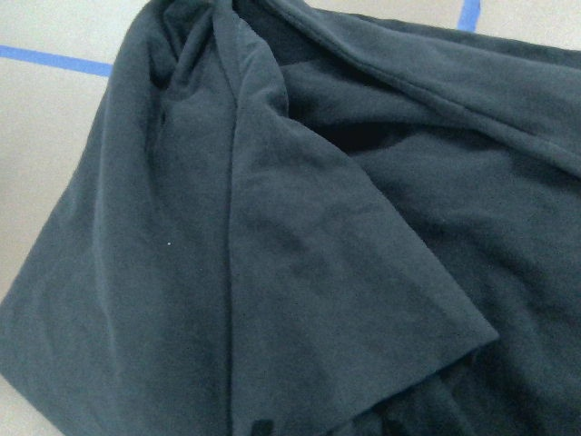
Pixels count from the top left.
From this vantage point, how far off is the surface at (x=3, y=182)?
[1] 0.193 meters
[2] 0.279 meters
2
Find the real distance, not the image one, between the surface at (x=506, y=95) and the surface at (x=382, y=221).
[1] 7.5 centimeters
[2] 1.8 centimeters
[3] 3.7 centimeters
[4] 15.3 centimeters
1
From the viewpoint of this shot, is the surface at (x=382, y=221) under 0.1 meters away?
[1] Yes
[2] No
2
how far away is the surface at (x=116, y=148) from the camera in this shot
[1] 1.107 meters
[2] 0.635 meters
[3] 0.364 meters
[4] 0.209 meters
4
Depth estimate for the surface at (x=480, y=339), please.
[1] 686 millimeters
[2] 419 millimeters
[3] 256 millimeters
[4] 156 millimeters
4
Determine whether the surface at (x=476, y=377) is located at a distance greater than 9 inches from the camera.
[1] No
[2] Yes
1
